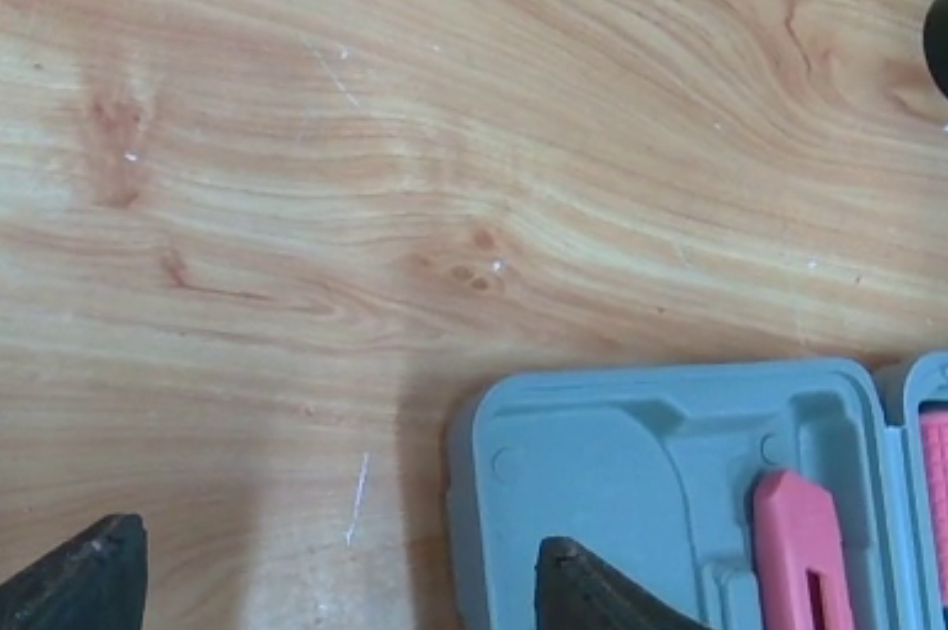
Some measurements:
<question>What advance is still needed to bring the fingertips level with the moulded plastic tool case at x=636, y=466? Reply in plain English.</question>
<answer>Close to 2.8 inches.</answer>
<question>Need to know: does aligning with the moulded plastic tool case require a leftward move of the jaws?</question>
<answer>no</answer>
